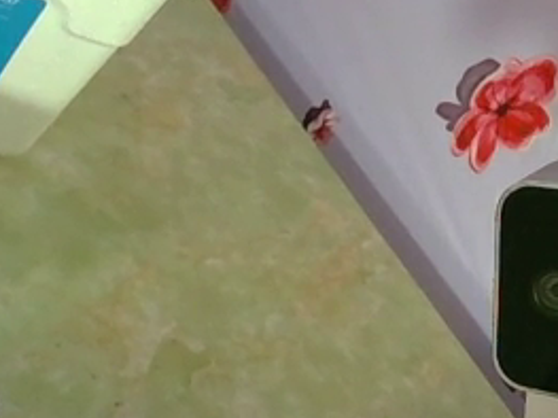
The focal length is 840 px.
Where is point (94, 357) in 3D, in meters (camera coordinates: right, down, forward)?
(-0.094, 0.078, 0.450)

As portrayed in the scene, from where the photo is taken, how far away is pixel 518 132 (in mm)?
718

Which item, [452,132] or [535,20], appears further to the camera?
[452,132]

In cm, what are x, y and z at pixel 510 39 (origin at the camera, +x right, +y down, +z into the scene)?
(20.1, -14.8, 71.6)

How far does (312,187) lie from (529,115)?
0.198 meters

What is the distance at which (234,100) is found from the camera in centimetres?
72.1

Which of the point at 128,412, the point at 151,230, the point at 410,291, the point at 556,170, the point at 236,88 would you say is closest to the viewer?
the point at 556,170

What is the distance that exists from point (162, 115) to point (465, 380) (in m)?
0.310

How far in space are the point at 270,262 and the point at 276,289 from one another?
0.024m

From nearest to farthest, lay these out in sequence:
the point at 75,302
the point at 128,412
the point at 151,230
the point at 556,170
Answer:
the point at 556,170 → the point at 128,412 → the point at 75,302 → the point at 151,230

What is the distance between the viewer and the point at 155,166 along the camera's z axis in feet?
1.945

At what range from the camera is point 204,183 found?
61.4 centimetres

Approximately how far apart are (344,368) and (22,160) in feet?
0.785

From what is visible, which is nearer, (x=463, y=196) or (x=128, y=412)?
(x=128, y=412)

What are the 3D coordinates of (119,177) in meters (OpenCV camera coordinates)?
(-0.098, -0.019, 0.562)

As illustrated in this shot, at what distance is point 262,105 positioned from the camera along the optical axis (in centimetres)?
75.0

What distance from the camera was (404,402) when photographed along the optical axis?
584mm

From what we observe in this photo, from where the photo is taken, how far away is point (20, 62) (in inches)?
17.60

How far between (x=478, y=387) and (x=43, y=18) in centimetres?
42.5

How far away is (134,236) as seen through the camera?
21.02 inches

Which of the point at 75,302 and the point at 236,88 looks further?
the point at 236,88

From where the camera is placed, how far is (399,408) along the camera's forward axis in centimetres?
57.6

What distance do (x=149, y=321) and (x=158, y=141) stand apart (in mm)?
167
